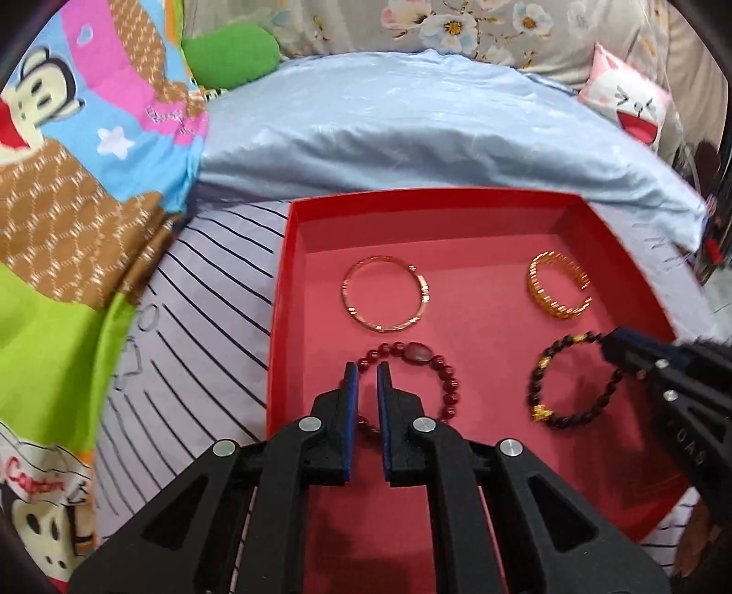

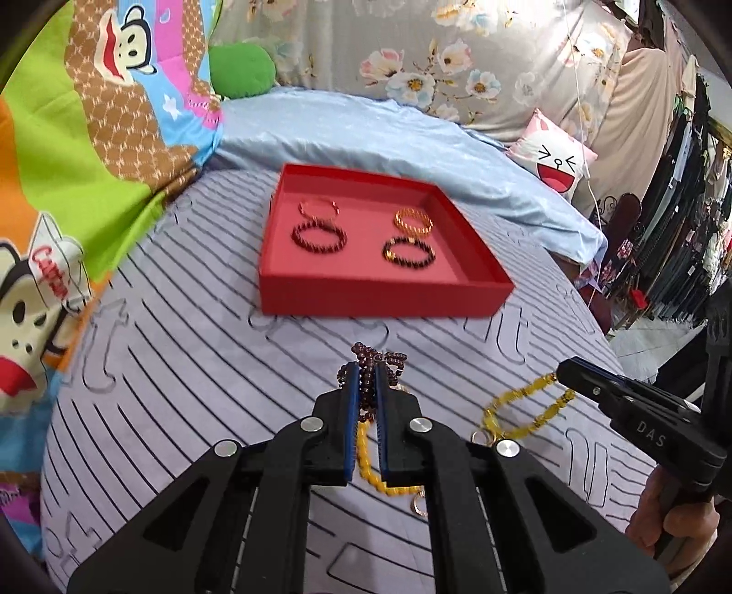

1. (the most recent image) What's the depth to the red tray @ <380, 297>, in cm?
23.1
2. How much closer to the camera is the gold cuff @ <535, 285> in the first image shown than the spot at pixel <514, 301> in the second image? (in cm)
15.1
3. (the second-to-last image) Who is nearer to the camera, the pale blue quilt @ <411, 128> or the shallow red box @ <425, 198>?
shallow red box
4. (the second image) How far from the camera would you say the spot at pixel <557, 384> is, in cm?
24.5
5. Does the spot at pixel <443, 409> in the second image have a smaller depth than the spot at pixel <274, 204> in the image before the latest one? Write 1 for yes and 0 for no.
1
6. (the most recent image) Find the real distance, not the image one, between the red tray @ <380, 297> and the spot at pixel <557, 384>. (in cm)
22.1
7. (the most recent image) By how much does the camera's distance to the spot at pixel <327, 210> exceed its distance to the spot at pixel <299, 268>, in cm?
9.0
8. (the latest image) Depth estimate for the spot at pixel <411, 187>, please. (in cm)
41.0
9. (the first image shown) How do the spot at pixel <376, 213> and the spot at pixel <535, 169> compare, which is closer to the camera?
spot at pixel <376, 213>
